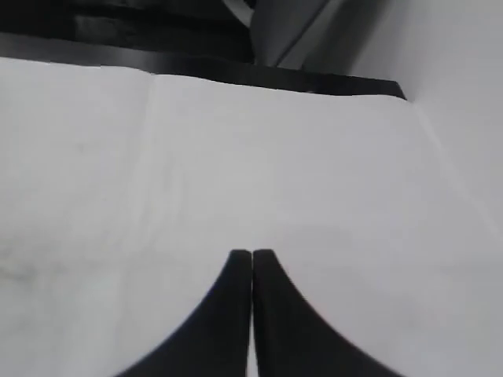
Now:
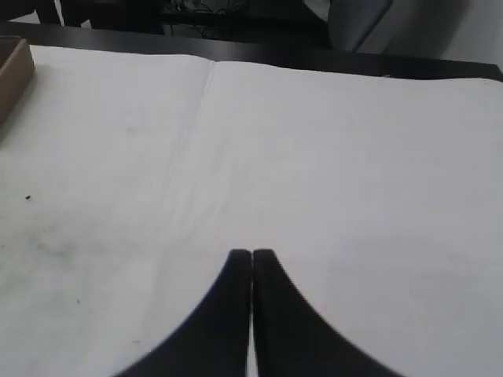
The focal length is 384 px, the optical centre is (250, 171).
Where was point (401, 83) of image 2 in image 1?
[323, 99]
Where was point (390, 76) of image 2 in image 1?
[312, 92]
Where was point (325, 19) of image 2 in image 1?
[247, 24]
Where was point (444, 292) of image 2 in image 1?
[366, 282]
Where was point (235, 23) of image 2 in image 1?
[155, 18]
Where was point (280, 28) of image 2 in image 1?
[201, 27]
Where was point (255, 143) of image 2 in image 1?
[201, 157]
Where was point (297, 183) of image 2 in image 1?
[242, 194]
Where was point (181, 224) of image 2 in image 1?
[139, 239]
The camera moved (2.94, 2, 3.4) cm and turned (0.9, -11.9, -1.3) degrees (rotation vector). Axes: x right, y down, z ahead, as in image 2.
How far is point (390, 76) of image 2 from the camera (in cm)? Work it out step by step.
Match in image 1: (312, 92)
Lens distortion: small
Without the rotation = (312, 92) rotated by (-0.9, 11.9, 1.3) degrees = (399, 96)
Parallax in y = 96 - 76 = 20 px
Pixels from centre = 96 - 171 = -75 px
Depth = (focal length * move down - pixels from centre * move ahead) / parallax = (384 * 2 - (-75) * 3.4) / 20 = (768 - (-255)) / 20 = 1023 / 20 = 51.1 cm
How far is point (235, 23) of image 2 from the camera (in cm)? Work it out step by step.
Match in image 1: (155, 18)
Lens distortion: small
Without the rotation = (155, 18) rotated by (-0.9, 11.9, 1.3) degrees = (240, 28)
Parallax in x = 240 - 235 = 5 px, too small to triangulate
Depth: about 212.0 cm
